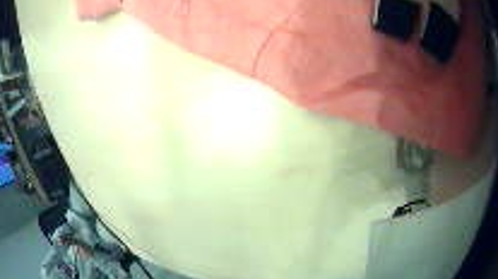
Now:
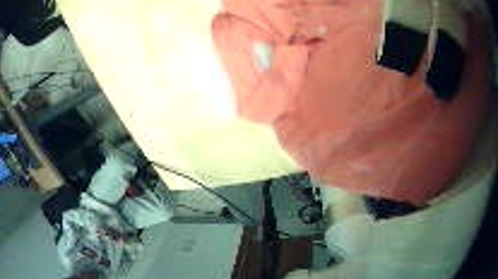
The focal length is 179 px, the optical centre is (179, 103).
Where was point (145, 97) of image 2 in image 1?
[69, 140]
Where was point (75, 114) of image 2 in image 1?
hidden
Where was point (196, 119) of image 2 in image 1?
[115, 186]
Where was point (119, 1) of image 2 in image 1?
[39, 17]
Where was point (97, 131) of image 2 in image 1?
hidden
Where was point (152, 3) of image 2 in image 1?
[55, 16]
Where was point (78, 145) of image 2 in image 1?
hidden
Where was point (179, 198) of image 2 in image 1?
hidden
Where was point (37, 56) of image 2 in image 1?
hidden
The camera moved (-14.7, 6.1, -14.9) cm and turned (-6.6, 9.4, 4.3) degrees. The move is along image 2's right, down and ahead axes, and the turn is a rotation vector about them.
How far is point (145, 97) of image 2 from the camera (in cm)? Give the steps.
Match in image 1: (69, 140)
Lens distortion: too large to triangulate
Estimated depth ≈ 39.1 cm
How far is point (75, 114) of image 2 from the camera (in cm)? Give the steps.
Match in image 1: hidden, so can't triangulate
Estimated depth ≈ 191.0 cm
